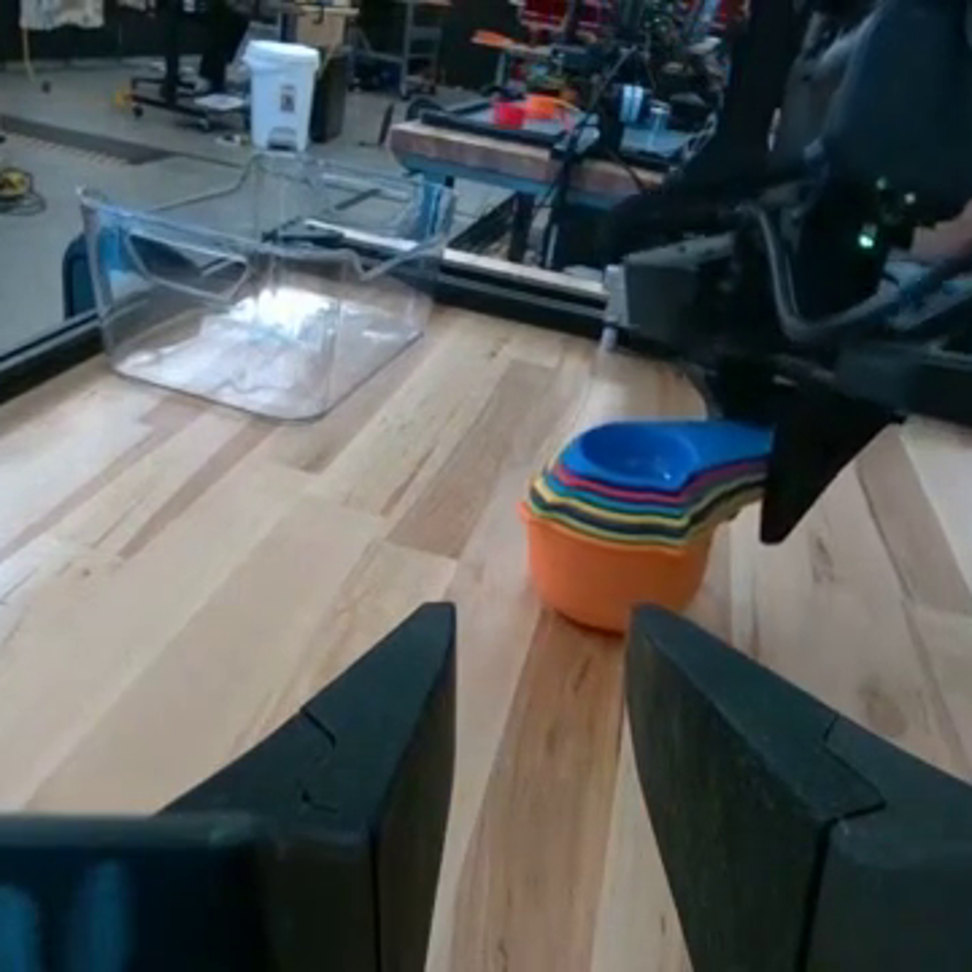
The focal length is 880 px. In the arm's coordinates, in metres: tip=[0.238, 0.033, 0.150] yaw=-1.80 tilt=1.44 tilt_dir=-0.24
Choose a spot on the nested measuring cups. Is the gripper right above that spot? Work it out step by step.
Nested measuring cups: at (630, 519)
Going straight down, the gripper lands: below the picture
Offset right in the picture ≈ 0.065 m
Offset up in the picture ≈ 0.216 m
Picture right, in the arm's axes = (cos(yaw), sin(yaw)) = (cos(-1.80), sin(-1.80)) = (-0.227, -0.974)
Picture up, in the arm's axes = (-sin(yaw), cos(yaw)) = (0.974, -0.227)
Move = offset right * picture right + offset up * picture up = 0.065 * (-0.227, -0.974) + 0.216 * (0.974, -0.227) = (0.196, -0.112) m
New position = tip + move = (0.238, 0.033) + (0.196, -0.112) = (0.434, -0.079) m
Distance to move = sqrt(0.196^2 + (-0.112)^2) = 0.226 m
Lined up (within 0.02 m)? 0.226 >= 0.02, so no
